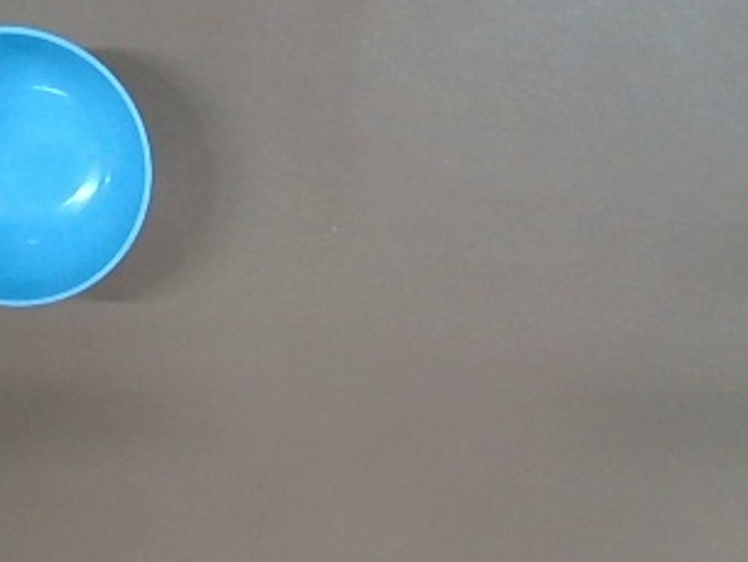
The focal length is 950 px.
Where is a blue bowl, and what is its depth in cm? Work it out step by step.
Position in the image: (8, 143)
Opposite edges: (11, 28), (11, 305)
Span in pixels = 305 - 28 = 277 px
Actual span ≈ 13.5 cm
Depth = focal length * actual span / span in pixels = 950 * 13.5 / 277 = 46.3 cm
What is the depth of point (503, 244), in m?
0.528
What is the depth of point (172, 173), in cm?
51.7
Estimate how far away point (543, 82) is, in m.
0.510
